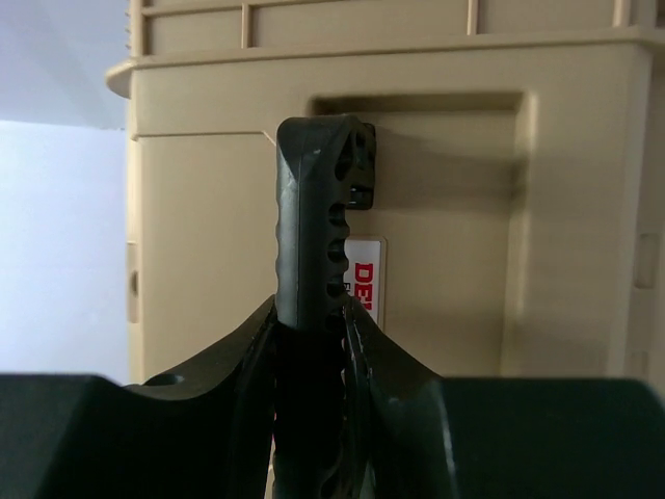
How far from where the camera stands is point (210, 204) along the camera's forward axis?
157mm

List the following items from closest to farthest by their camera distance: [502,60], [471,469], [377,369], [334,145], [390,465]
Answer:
[471,469] < [390,465] < [377,369] < [334,145] < [502,60]

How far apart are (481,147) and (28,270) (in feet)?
3.187

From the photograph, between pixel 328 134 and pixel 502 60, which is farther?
pixel 502 60

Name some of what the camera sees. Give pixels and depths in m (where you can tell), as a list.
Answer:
- lid [582,208]
- black handle [317,239]: 0.104 m

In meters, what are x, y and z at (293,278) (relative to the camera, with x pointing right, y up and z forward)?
(-0.010, -0.006, 0.105)

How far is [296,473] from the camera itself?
109mm

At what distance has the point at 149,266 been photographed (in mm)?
161

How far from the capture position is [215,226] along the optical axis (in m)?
0.157

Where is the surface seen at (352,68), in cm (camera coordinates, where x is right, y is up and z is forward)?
(0.7, 6.9, 14.8)

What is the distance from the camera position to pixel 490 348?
156 mm

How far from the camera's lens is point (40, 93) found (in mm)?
725

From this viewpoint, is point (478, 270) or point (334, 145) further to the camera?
point (478, 270)

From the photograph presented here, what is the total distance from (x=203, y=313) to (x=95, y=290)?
0.851 m

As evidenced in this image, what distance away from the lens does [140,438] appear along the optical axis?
0.043 meters

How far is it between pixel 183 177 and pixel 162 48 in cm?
5.8

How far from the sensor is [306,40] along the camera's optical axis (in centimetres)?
15.5

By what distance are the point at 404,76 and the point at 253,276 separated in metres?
0.092
